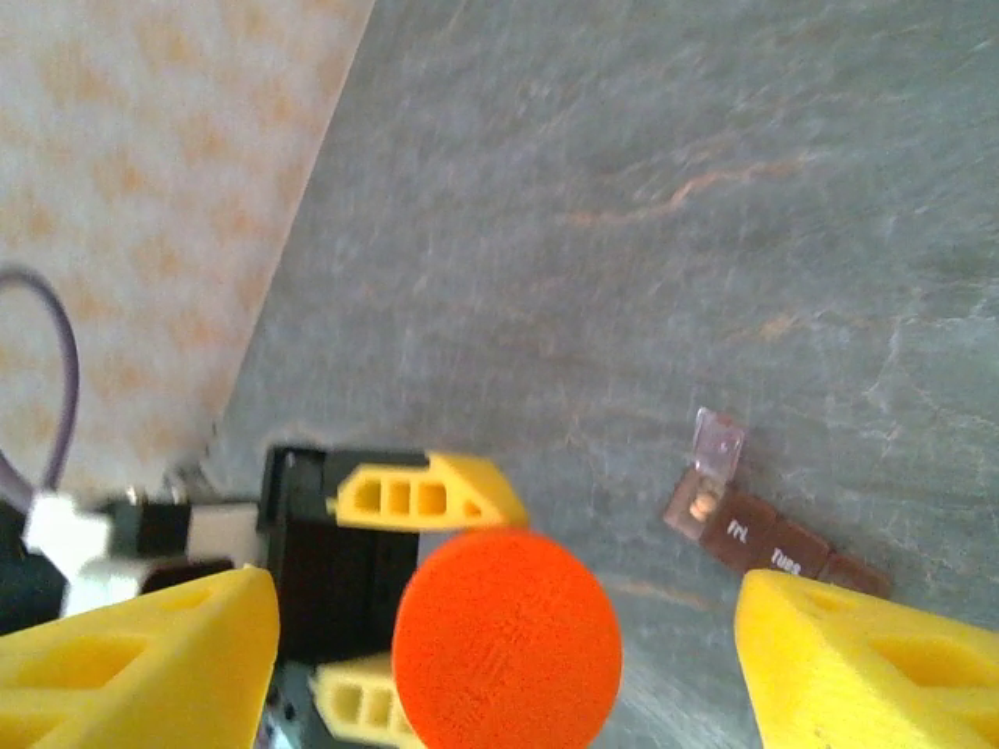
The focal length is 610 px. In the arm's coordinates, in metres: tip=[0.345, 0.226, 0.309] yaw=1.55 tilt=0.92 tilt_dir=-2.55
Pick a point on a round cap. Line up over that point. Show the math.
Round cap: at (508, 637)
Going straight down, the gripper lands at: (836, 548)
Gap right in the picture ~ -0.025 m
Gap up in the picture ~ -0.012 m
Picture right, in the arm's axes = (cos(yaw), sin(yaw)) = (cos(1.55), sin(1.55)) = (0.021, 1.000)
Picture up, in the arm's axes = (-sin(yaw), cos(yaw)) = (-1.000, 0.021)
Move = gap right * picture right + gap up * picture up = -0.025 * (0.021, 1.000) + (-0.012) * (-1.000, 0.021) = (0.011, -0.025) m
New position = tip + move = (0.345, 0.226) + (0.011, -0.025) = (0.356, 0.201) m
Distance to move = sqrt(0.011**2 + (-0.025)**2) = 0.027 m
Already lined up (within 0.02 m)? 0.027 >= 0.02, so no
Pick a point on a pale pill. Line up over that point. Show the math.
Pale pill: at (703, 503)
Going straight down, the gripper lands at: (836, 548)
Gap right in the picture ~ -0.067 m
Gap up in the picture ~ 0.025 m
Picture right, in the arm's axes = (cos(yaw), sin(yaw)) = (cos(1.55), sin(1.55)) = (0.021, 1.000)
Picture up, in the arm's axes = (-sin(yaw), cos(yaw)) = (-1.000, 0.021)
Move = gap right * picture right + gap up * picture up = -0.067 * (0.021, 1.000) + 0.025 * (-1.000, 0.021) = (-0.026, -0.066) m
New position = tip + move = (0.345, 0.226) + (-0.026, -0.066) = (0.319, 0.160) m
Distance to move = sqrt((-0.026)**2 + (-0.066)**2) = 0.071 m
Already lined up (within 0.02 m)? 0.071 >= 0.02, so no
